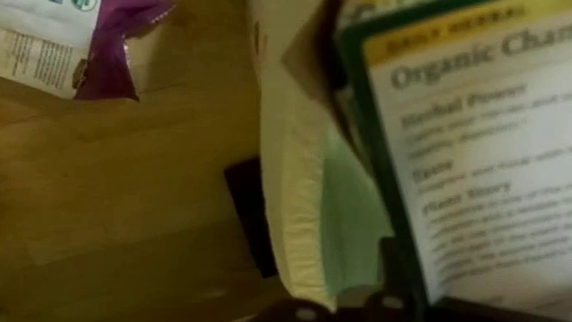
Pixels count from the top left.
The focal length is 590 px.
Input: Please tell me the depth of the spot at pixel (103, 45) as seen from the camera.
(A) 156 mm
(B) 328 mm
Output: B
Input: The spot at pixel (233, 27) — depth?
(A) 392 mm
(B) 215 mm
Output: A
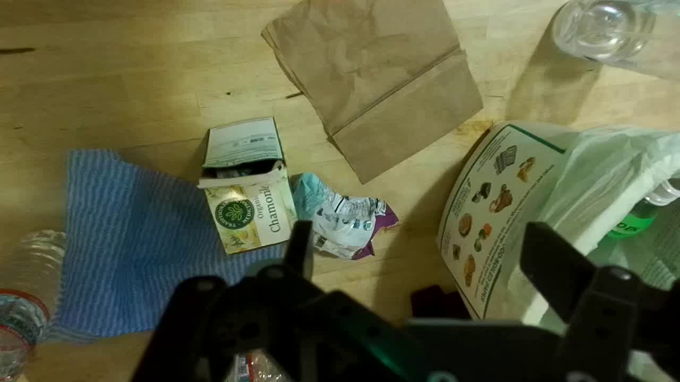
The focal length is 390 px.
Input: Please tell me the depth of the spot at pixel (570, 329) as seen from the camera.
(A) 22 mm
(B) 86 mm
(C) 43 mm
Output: B
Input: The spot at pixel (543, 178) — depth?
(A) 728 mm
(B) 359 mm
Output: B
